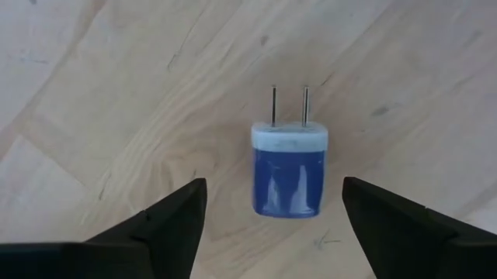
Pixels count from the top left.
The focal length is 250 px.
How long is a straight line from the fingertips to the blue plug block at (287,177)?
About 1.3 cm straight-line.
